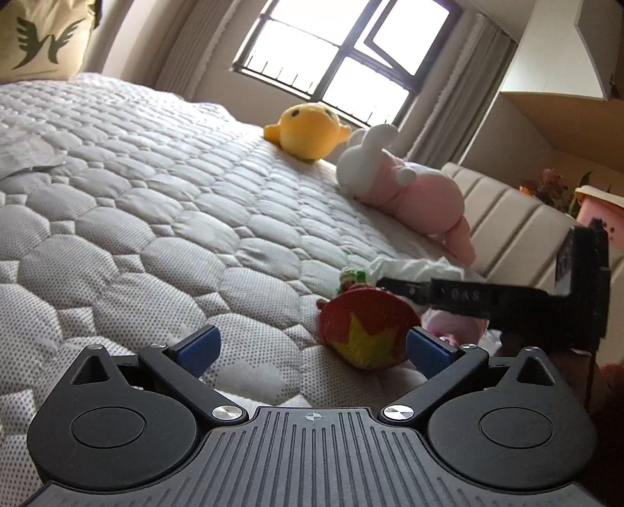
### Depth to the quilted bed at <156, 202>, please. [millimeters]
273

### what is distance of the spot at <226, 91> to the camera
[millimeters]
1814

